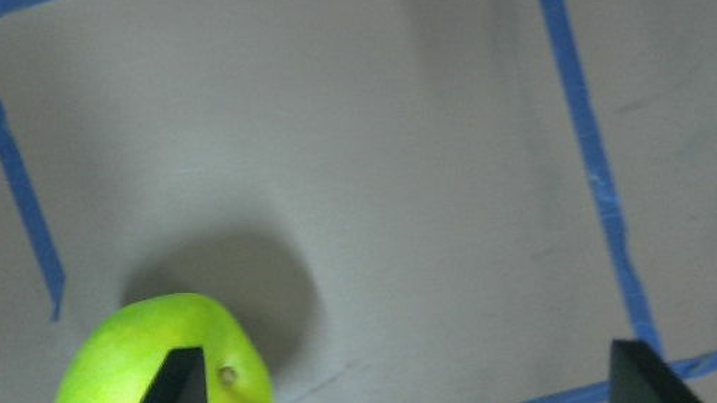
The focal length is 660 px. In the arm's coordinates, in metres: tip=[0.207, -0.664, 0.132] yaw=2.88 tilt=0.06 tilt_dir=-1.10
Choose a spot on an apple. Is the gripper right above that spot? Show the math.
Apple: at (112, 372)
Spot straight below the gripper: (394, 231)
Gap right in the image ≈ -0.108 m
Gap up in the image ≈ -0.041 m
Image right, in the arm's axes = (cos(yaw), sin(yaw)) = (cos(2.88), sin(2.88)) = (-0.966, 0.259)
Image up, in the arm's axes = (-sin(yaw), cos(yaw)) = (-0.259, -0.966)
Move = gap right × image right + gap up × image up = -0.108 × (-0.966, 0.259) + (-0.041) × (-0.259, -0.966) = (0.115, 0.012) m
New position = tip + move = (0.207, -0.664) + (0.115, 0.012) = (0.322, -0.652) m
Length of the move = √(0.115² + 0.012²) = 0.116 m
Lined up (within 0.02 m)? 0.116 ≥ 0.02, so no
